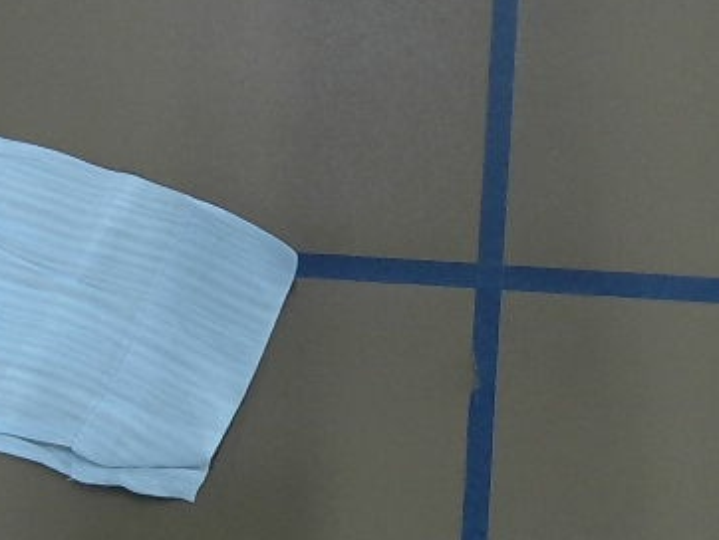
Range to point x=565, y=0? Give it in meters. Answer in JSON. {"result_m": 0.384}
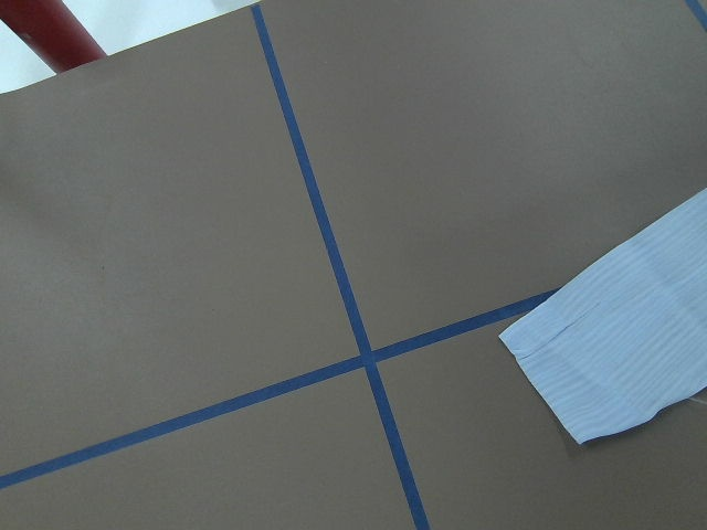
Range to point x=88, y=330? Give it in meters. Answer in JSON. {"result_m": 0.462}
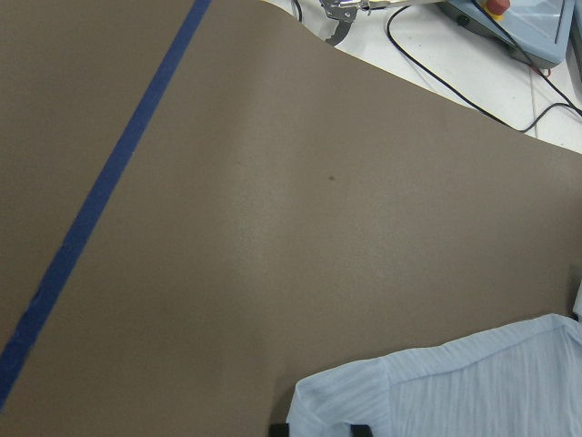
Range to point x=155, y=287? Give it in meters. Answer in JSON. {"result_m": 0.208}
